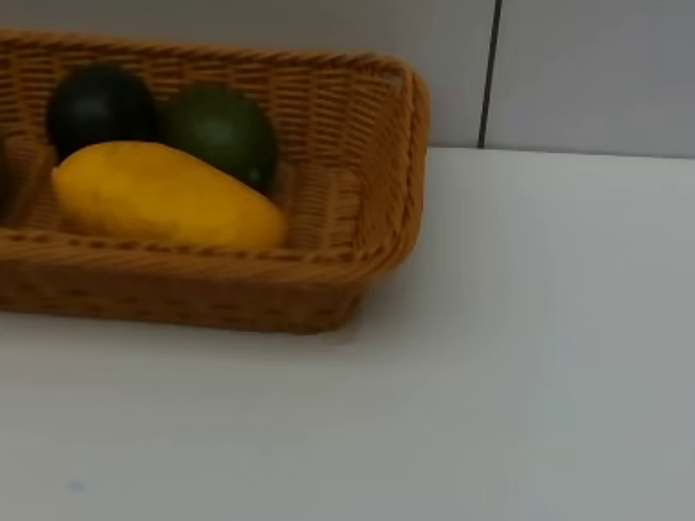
Judged by actual dimensions rather than image size, the smaller of the yellow mango and the orange-tan wicker basket at x=352, y=112 is the yellow mango.
Which way the yellow mango moves to reach the orange-tan wicker basket at x=352, y=112, left or right in the image: right.
The vertical direction in the picture that takes the orange-tan wicker basket at x=352, y=112 to the yellow mango is down.
